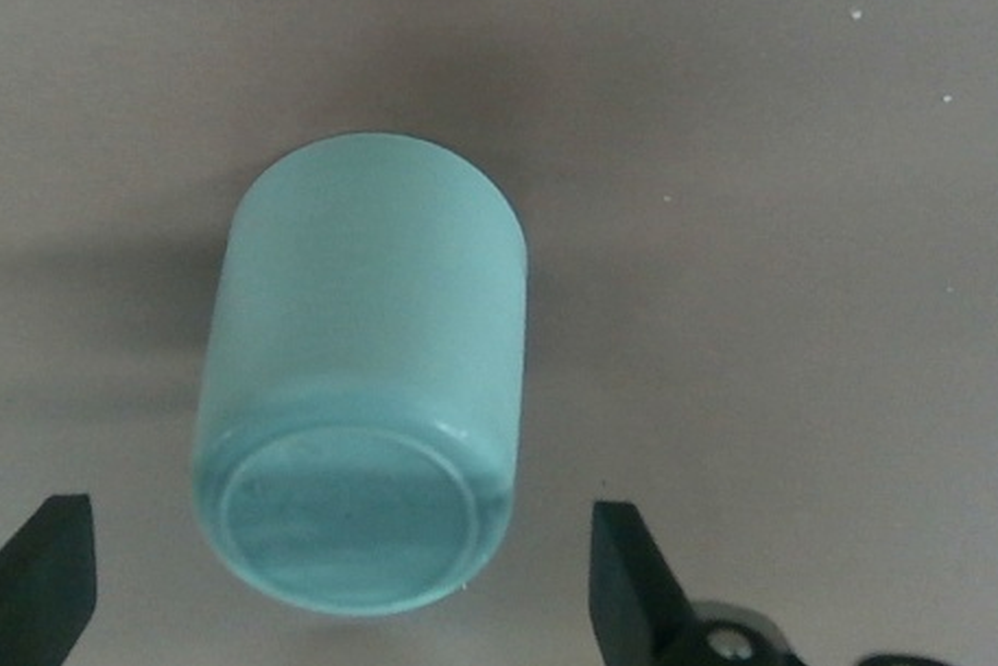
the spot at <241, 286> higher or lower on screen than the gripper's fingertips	higher
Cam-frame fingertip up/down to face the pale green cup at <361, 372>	up
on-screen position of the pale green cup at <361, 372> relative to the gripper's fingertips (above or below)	above
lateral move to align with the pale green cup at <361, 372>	right by 0.3 centimeters
